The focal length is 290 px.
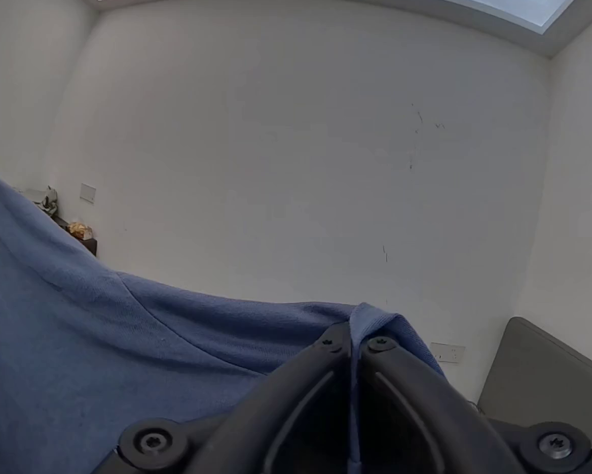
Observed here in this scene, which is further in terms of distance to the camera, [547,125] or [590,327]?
[547,125]

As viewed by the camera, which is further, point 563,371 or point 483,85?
point 483,85

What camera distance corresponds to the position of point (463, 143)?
105.8cm

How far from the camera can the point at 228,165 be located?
1318mm

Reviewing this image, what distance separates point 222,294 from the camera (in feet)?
4.470

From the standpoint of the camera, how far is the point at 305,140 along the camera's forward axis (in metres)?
1.225

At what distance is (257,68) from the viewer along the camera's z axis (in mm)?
1264

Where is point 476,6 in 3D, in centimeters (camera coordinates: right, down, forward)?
(78.9, -107.4, 85.1)

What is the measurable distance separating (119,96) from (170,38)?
47.8 centimetres

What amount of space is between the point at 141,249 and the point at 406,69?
163.2 centimetres

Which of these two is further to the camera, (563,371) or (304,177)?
(304,177)

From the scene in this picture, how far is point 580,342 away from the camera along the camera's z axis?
579mm

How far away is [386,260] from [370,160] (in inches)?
17.09

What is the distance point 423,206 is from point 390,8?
1.037m

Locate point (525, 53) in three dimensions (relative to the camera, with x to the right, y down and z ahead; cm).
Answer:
(113.1, -93.6, 92.3)

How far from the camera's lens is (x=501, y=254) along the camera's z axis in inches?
41.19

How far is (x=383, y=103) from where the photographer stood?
1.133 meters

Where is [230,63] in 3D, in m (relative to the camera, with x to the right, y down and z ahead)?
(-0.376, -0.867, 1.297)

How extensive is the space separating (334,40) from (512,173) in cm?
106.2

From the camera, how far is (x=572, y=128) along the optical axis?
2.471ft

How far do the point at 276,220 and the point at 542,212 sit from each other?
1.222 meters
